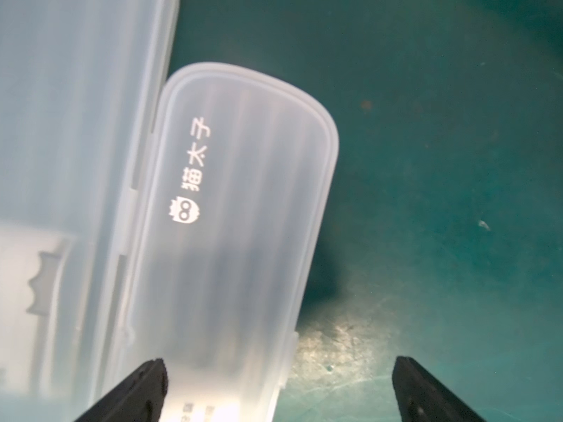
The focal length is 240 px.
The logo at (189, 210) lies at roughly 0.099 m from the camera.
From where the picture was taken, pixel (1, 85) is about 0.091 m away.
In camera coordinates, pixel (63, 346) has a depth of 0.095 m.
In this image, the depth of pixel (332, 231) is roughly 0.113 m.
